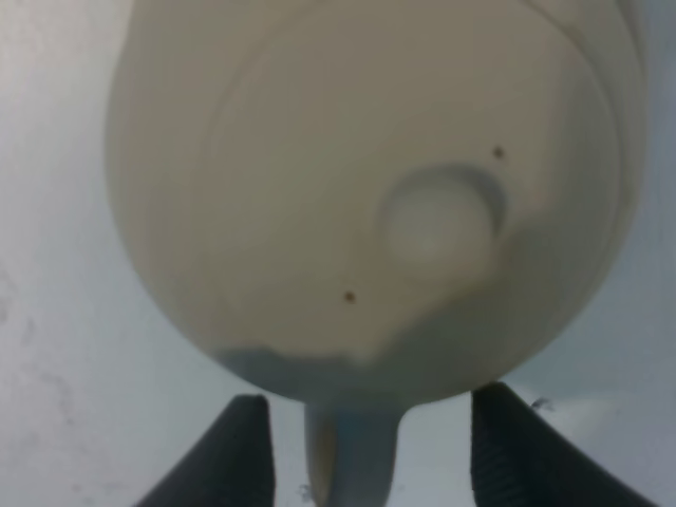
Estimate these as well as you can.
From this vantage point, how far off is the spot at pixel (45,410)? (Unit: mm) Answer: 173mm
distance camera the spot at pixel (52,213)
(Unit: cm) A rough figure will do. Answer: 15cm
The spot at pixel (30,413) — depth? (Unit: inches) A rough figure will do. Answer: 7in
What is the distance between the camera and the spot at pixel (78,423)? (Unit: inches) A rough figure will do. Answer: 7in
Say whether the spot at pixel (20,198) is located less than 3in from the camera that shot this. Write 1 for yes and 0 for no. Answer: 0
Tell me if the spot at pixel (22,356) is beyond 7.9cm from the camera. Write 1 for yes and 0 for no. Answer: 1
